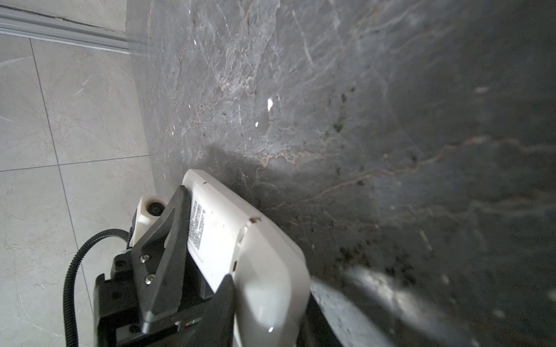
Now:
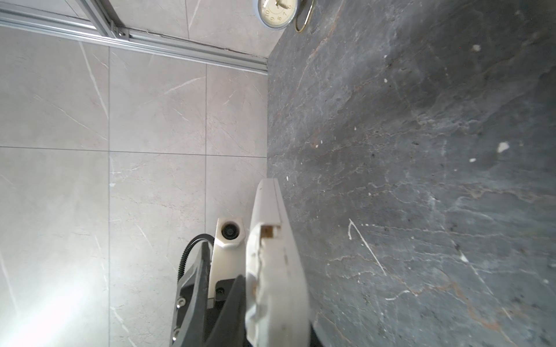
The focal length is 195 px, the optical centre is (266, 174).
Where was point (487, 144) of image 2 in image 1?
[261, 103]
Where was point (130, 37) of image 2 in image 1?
out of view
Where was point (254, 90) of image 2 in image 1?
[121, 75]
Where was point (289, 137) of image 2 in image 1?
[156, 127]
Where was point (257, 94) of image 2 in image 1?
[126, 80]
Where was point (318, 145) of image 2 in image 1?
[173, 131]
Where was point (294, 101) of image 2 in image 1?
[150, 83]
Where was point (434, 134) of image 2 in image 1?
[232, 99]
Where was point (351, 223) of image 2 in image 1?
hidden
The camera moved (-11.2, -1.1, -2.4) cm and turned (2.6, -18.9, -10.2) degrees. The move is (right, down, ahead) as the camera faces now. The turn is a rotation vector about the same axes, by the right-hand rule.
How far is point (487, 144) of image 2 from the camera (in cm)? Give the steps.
Match in image 1: (261, 103)
Lens distortion: small
Corrected for the turn = (261, 103) rotated by (-2.6, 18.9, 10.2) degrees = (339, 115)
Parallax in x = 339 - 487 = -148 px
Pixels from centre = 339 - 266 = 73 px
Depth = (focal length * move right - pixels from centre * move ahead) / parallax = (195 * (-11.2) - 73 * (-2.4)) / (-148) = (-2184 - (-175.2)) / (-148) = -2008.8 / (-148) = 13.6 cm
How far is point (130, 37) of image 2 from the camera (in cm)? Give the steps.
Match in image 1: out of view, so can't triangulate
Depth by eye ~ 51.9 cm
